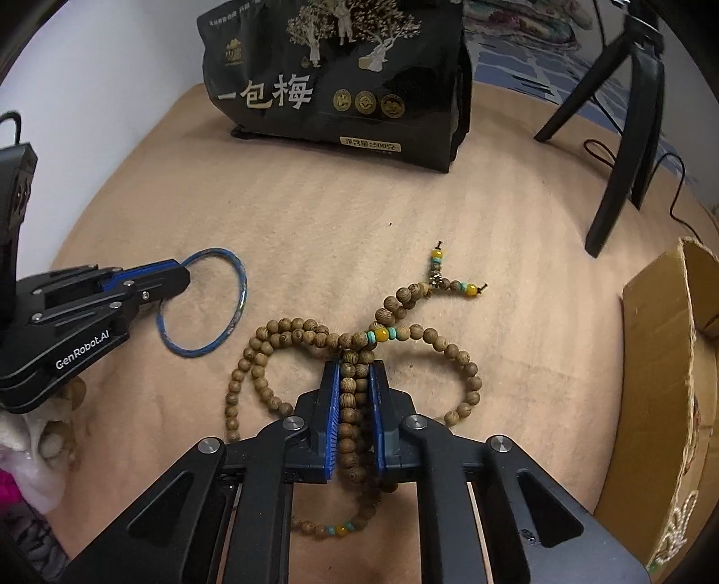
what depth is the spot at pixel x=485, y=399 at
Use a full sentence. From the viewpoint of this photo, the spot at pixel x=485, y=399 is 0.108 metres away.
what depth is the spot at pixel x=406, y=112 at
Use a full sentence. From the viewpoint of this photo, the spot at pixel x=406, y=112 is 0.141 metres away.
what depth is the spot at pixel x=143, y=135 at
Use a full sentence. From the viewpoint of this photo, the spot at pixel x=143, y=135 is 0.313 metres away.
what depth is the spot at pixel x=172, y=327 at
Use a full sentence. From the viewpoint of this photo, the spot at pixel x=172, y=327 is 0.147 metres away.
what depth is the spot at pixel x=543, y=112 at
Use a full sentence. From the viewpoint of this photo, the spot at pixel x=543, y=112 is 0.206 metres away.
what depth is the spot at pixel x=281, y=325 at
Use a full sentence. From the viewpoint of this photo, the spot at pixel x=281, y=325 is 0.132 metres away.
Tell me the distance from the viewpoint to the spot at pixel x=460, y=187. Use a full sentence. Looking through the camera, the spot at pixel x=460, y=187 is about 0.164 metres away.
Now find how far the spot at pixel x=143, y=135 is from the spot at pixel x=460, y=187. Use a full sentence. The direct distance between the spot at pixel x=460, y=187 and the spot at pixel x=143, y=135 works out to 0.508 metres.
